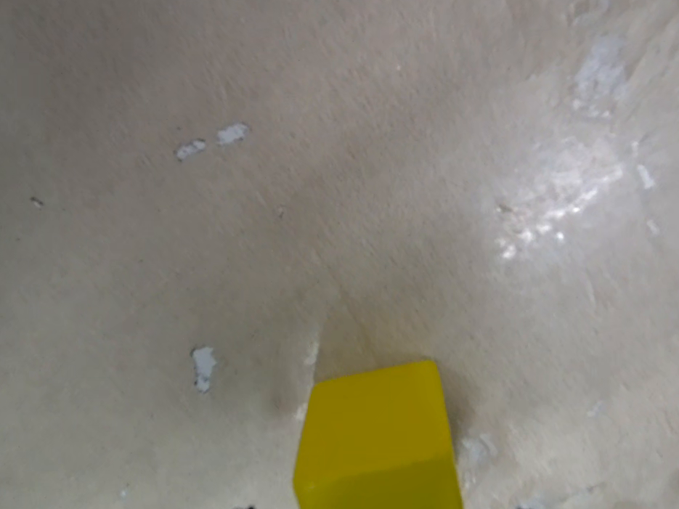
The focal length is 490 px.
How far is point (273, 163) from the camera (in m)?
0.103
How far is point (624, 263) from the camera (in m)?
0.109
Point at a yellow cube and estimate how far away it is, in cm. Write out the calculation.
Location: (376, 459)
Edges: (298, 503), (456, 474)
Size in the image = sqrt((456 - 298)^2 + (503 - 474)^2) = 161 px
True size: about 2.9 cm
Distance from the camera = focal length * true size / size in the image = 490 * 2.9 / 161 = 8.8 cm
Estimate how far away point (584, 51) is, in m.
0.098
